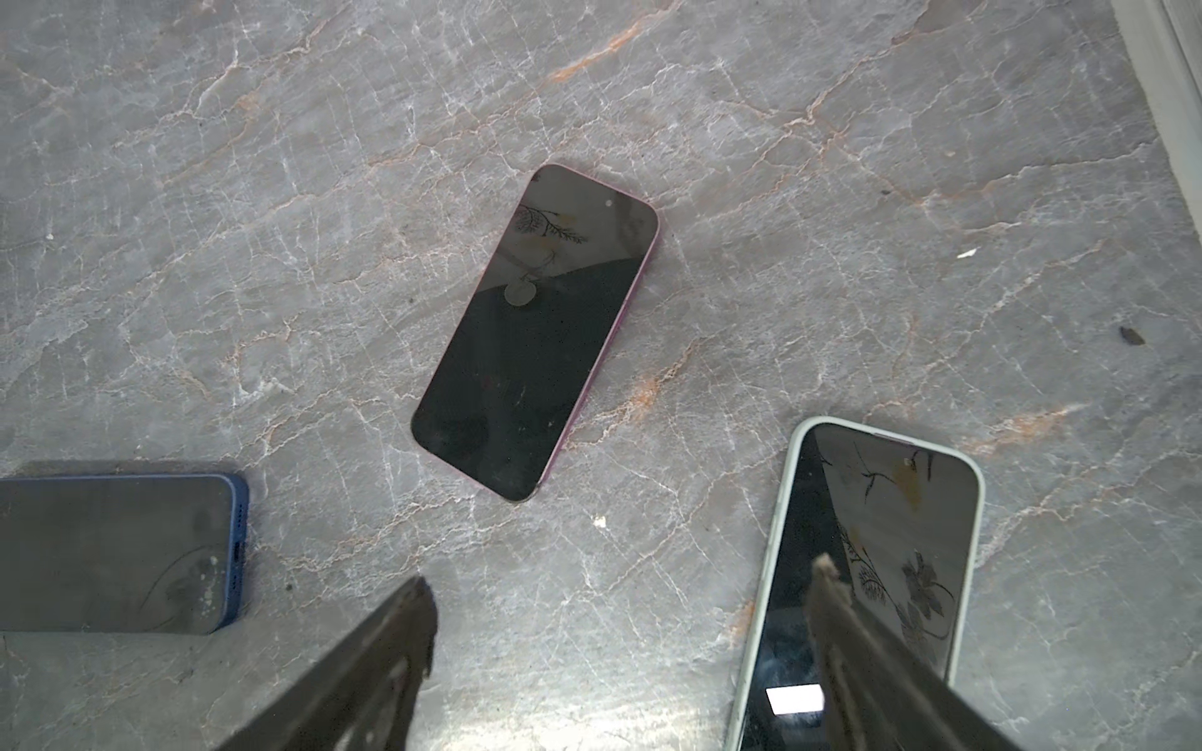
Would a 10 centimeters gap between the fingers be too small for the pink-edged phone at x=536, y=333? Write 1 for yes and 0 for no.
0
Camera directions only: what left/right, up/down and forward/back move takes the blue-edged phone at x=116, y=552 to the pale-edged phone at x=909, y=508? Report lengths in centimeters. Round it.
right: 37 centimeters, up: 3 centimeters, back: 4 centimeters
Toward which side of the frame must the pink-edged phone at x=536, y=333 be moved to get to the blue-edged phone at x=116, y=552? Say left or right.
left
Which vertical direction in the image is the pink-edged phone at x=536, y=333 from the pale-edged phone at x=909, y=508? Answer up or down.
up
